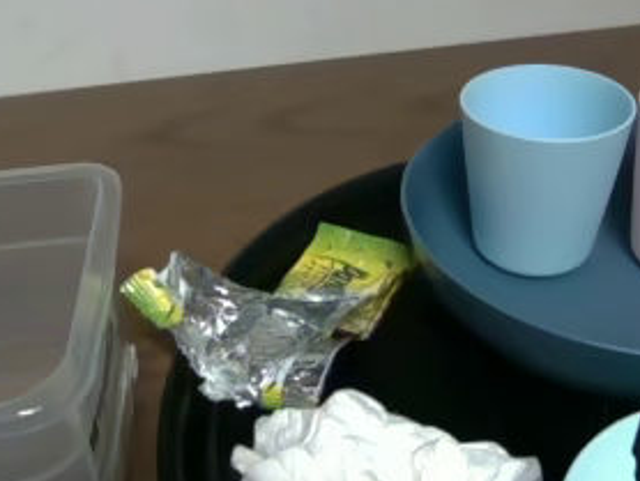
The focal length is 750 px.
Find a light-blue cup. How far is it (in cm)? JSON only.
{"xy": [549, 116], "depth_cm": 36.0}
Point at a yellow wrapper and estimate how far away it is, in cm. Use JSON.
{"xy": [348, 265], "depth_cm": 37.2}
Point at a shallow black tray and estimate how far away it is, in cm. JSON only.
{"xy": [420, 369], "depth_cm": 32.0}
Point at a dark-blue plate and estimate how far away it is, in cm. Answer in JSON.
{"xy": [574, 311], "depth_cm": 33.9}
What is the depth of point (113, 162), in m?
0.498
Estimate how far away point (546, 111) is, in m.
0.361
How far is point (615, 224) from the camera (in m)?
0.378
